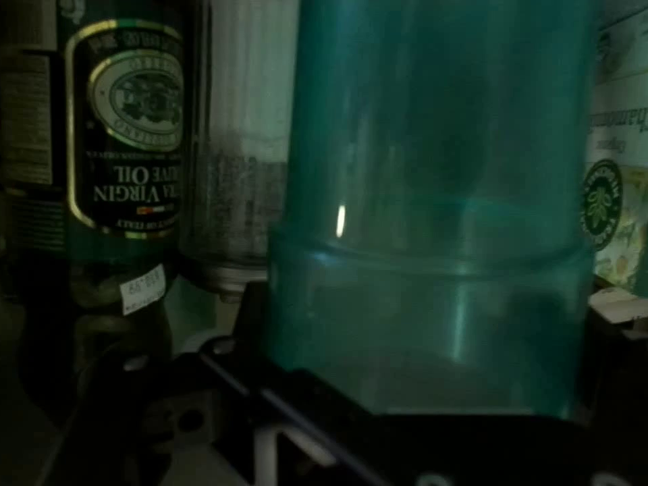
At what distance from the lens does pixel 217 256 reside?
0.724ft

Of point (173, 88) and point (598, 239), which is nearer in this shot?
point (173, 88)

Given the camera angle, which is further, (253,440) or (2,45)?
(2,45)

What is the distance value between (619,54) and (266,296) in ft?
0.617

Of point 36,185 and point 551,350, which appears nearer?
point 551,350

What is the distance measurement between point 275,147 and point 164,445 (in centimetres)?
13.4

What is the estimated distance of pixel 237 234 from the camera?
0.218m

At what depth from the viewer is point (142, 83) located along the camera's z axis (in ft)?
0.578

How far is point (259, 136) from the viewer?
210 millimetres

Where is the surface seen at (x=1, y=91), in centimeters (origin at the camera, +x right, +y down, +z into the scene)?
(-11.5, -5.4, 17.4)

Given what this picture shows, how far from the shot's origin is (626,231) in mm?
197

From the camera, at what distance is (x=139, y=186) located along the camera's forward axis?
18.3cm

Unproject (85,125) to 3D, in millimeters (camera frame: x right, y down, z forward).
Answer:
(-82, -40, 168)

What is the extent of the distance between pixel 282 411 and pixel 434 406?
0.199 ft

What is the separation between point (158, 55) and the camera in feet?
0.590

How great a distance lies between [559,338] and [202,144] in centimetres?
15.5

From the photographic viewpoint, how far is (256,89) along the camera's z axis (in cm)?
20.5

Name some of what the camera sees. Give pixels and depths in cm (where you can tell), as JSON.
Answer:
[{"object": "olive oil bottle", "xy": [129, 148], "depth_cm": 17.7}, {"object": "clear grinder-like jar", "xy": [239, 169]}, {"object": "translucent teal container", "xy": [438, 148]}, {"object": "chamomile tea box", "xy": [634, 155], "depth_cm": 19.7}]
